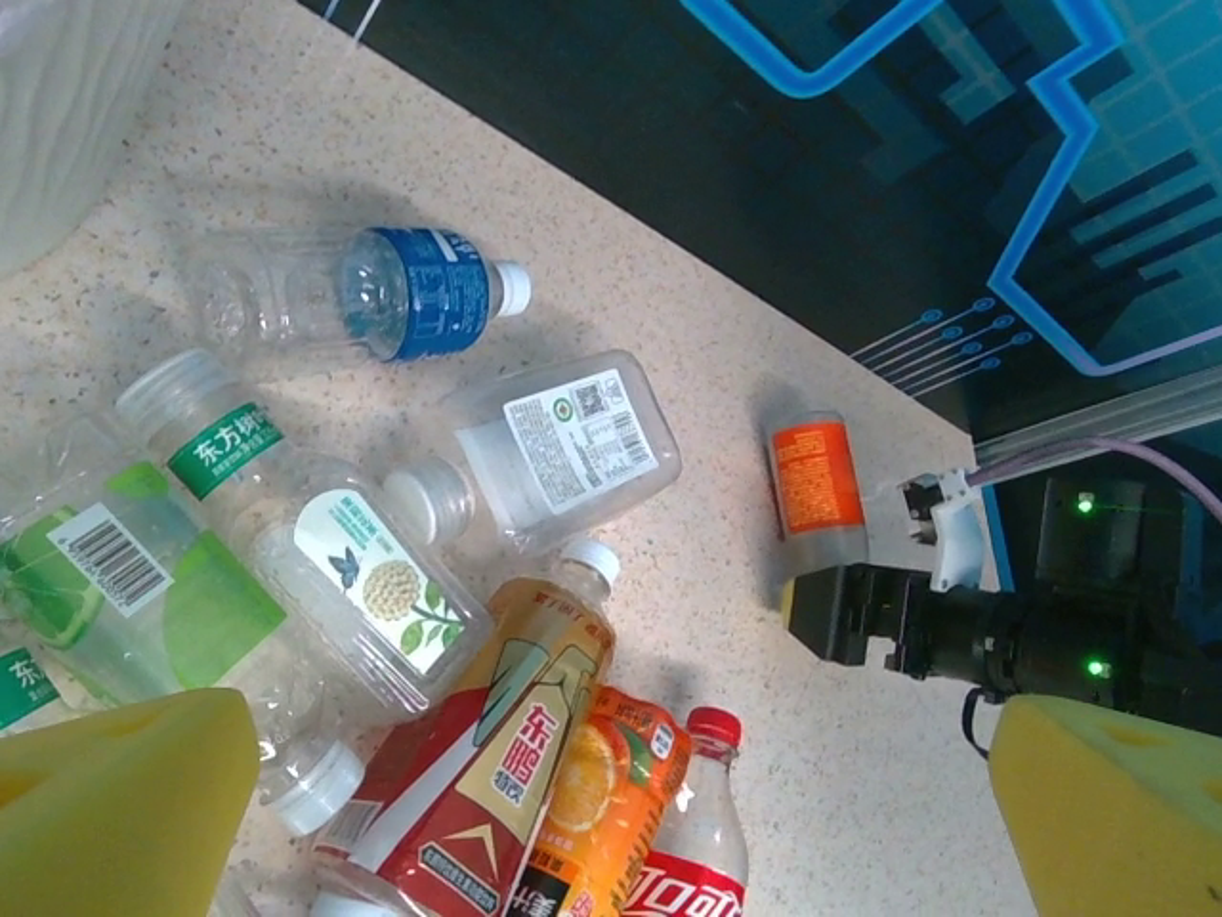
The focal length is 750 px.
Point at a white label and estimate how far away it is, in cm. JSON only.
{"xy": [579, 438], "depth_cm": 38.4}
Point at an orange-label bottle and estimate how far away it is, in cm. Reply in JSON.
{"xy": [625, 755], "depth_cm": 32.8}
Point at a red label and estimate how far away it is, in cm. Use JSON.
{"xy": [673, 887], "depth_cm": 33.1}
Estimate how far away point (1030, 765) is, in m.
0.08
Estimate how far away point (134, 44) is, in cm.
21.2
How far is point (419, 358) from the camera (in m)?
0.36
